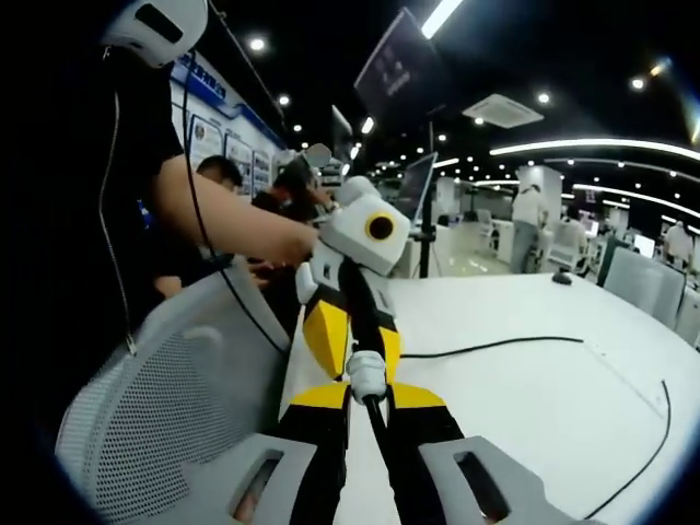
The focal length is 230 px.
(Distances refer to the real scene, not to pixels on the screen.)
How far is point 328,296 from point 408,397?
3.55 inches

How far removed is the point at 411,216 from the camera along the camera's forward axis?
2.274 ft

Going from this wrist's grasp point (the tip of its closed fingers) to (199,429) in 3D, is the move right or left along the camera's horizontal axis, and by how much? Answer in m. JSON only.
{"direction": "left", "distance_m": 0.157}

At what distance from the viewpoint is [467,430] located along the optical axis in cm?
19.8

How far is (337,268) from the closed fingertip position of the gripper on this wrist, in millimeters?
101

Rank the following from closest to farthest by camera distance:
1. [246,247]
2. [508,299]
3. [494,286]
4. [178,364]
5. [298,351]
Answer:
[178,364]
[246,247]
[298,351]
[508,299]
[494,286]

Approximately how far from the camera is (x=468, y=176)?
517.4 cm

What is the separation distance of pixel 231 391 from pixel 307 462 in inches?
8.94

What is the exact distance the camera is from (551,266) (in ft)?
8.12

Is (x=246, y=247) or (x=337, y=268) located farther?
(x=246, y=247)

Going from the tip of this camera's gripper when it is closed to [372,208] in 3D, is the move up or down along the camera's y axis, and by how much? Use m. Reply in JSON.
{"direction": "up", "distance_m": 0.120}

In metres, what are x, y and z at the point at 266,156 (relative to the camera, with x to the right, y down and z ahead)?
(-1.587, -1.928, 3.348)

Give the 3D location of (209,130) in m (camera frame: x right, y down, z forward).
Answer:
(-1.532, -1.424, 1.652)

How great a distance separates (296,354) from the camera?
1.130 ft

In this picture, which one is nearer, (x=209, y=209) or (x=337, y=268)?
(x=337, y=268)

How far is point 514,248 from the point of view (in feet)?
10.33

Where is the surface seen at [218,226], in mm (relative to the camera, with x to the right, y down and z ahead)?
(-188, -58, 262)

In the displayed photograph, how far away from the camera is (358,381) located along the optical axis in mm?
108

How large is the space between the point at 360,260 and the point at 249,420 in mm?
225

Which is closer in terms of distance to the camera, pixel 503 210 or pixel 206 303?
pixel 206 303

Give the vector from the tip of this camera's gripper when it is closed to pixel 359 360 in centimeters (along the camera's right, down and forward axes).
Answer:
(-0.4, -1.2, -0.6)

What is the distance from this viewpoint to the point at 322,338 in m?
0.14

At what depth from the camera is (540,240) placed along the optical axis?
272.9cm

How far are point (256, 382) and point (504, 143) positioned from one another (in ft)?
17.99

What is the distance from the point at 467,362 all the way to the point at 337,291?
0.27m

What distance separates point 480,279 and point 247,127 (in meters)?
3.32

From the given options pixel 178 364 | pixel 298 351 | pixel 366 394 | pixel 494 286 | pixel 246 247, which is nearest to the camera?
pixel 366 394
